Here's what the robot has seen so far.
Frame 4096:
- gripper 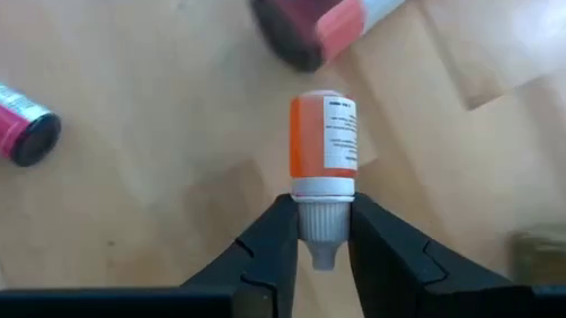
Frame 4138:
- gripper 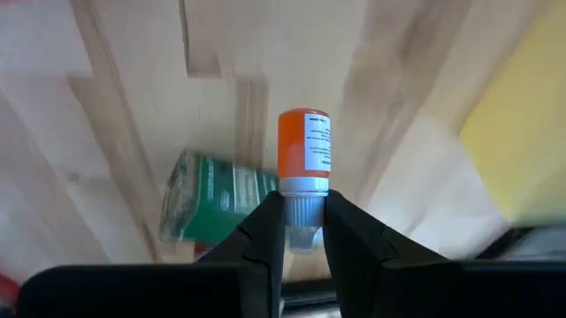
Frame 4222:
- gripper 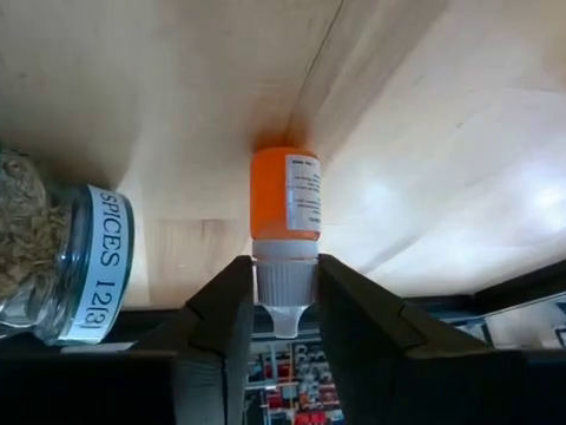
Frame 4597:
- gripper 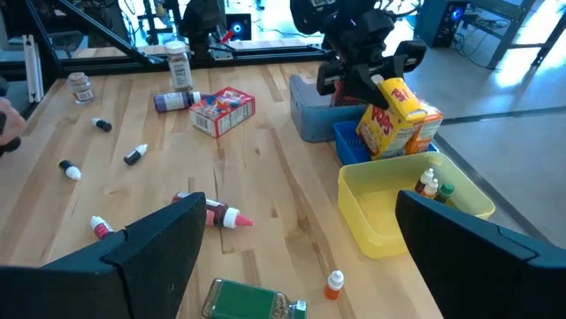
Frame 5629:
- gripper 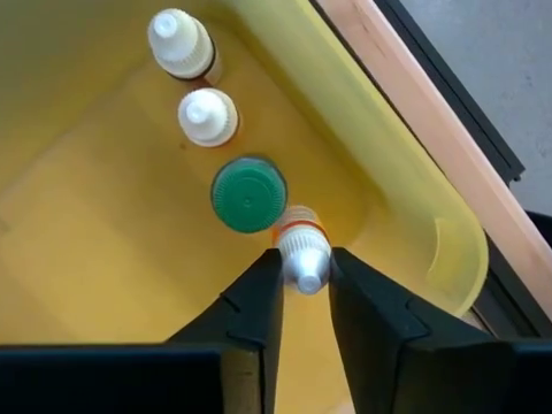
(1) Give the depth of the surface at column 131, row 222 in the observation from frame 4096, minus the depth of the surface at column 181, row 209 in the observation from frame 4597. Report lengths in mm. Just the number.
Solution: 36
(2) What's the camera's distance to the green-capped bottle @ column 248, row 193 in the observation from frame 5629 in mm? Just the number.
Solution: 89
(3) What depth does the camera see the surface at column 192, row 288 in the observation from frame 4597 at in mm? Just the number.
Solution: 347
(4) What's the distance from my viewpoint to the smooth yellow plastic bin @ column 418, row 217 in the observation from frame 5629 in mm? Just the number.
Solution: 117
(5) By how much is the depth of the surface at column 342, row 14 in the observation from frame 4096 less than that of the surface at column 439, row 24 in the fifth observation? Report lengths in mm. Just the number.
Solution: 829
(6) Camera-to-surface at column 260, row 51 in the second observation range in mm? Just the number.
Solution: 146
